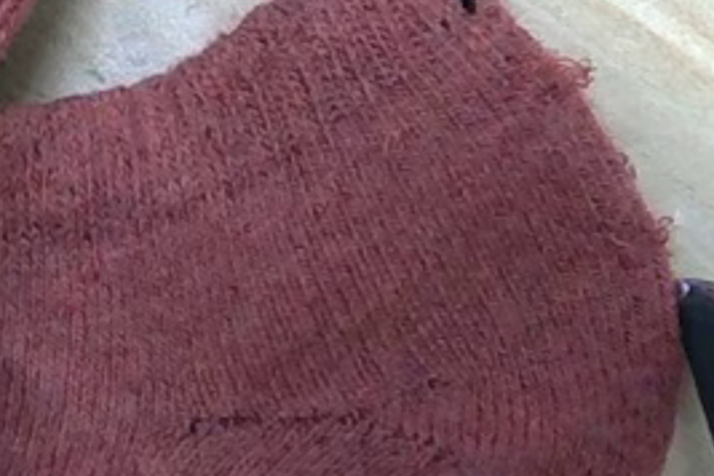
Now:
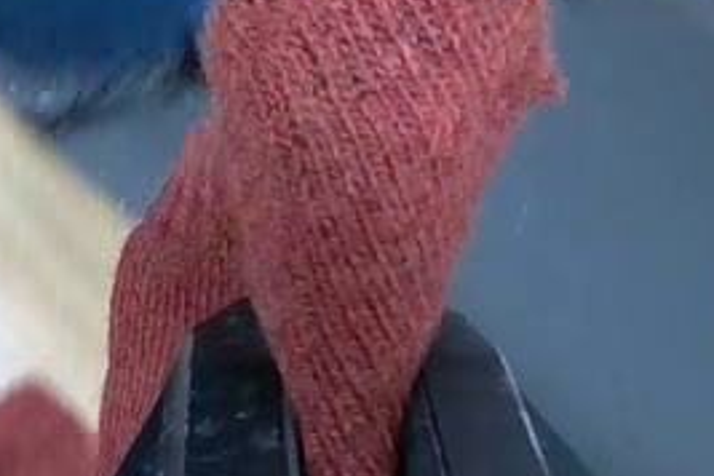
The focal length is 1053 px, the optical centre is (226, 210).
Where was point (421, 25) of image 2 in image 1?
moved
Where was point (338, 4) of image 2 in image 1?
moved
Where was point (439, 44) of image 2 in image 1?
moved
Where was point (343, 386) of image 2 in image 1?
moved
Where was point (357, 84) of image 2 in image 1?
moved
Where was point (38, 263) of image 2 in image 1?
out of view
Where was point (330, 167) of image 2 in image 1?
moved
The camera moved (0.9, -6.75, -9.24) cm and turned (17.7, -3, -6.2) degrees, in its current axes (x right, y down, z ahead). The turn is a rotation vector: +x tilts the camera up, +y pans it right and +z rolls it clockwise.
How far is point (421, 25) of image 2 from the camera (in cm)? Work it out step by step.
Same point in image 1: it moved, so can't triangulate
Estimated depth ≈ 6.6 cm
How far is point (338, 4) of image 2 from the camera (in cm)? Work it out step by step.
Same point in image 1: it moved, so can't triangulate
Estimated depth ≈ 6.5 cm
